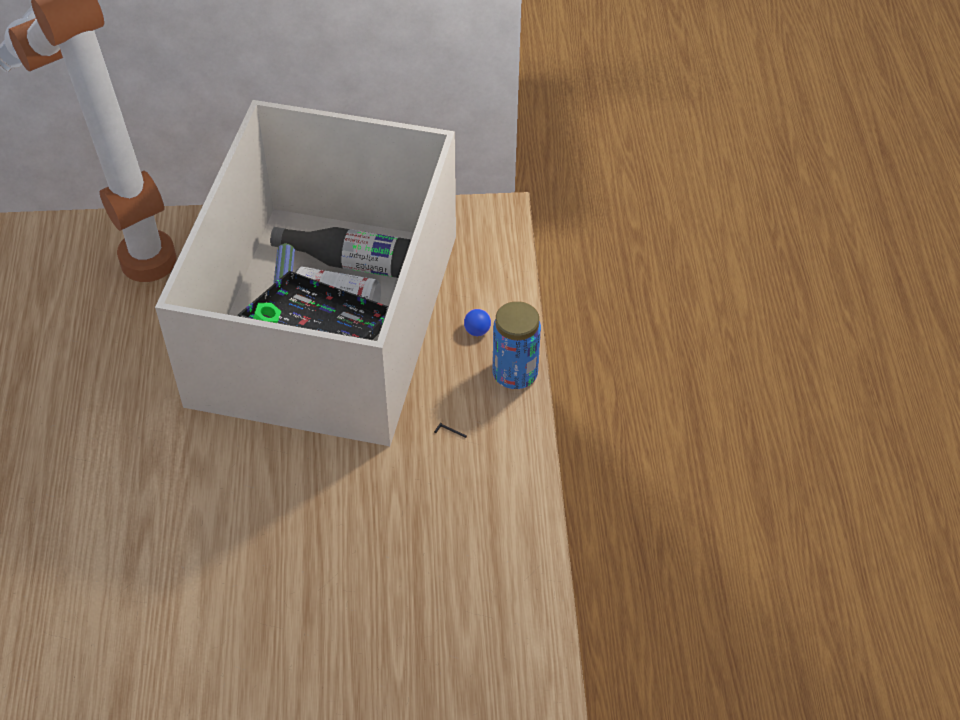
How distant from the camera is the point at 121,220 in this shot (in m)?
1.993

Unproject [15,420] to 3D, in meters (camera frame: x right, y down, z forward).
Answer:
(-0.647, 0.084, 1.951)

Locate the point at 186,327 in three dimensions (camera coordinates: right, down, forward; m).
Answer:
(-0.379, -0.042, 1.811)

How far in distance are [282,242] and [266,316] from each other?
208mm

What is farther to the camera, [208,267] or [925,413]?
[925,413]

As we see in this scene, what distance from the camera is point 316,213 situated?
218.1cm

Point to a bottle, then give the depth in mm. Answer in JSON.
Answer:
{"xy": [348, 248], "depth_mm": 2074}

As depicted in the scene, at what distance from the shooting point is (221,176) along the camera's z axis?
6.348 ft

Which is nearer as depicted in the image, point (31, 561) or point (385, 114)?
point (31, 561)

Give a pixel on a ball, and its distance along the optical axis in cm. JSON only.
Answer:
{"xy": [477, 322], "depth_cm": 201.6}

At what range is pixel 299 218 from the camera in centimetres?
218.4

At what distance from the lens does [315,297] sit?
6.518 feet

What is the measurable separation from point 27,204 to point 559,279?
47.97 inches

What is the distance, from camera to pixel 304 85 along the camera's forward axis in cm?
246.3

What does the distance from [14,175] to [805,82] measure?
2.081 m

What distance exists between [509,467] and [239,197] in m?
0.554

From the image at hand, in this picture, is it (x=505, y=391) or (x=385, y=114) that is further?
(x=385, y=114)

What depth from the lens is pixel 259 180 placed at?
2.099 metres

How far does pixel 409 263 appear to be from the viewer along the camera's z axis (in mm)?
1839
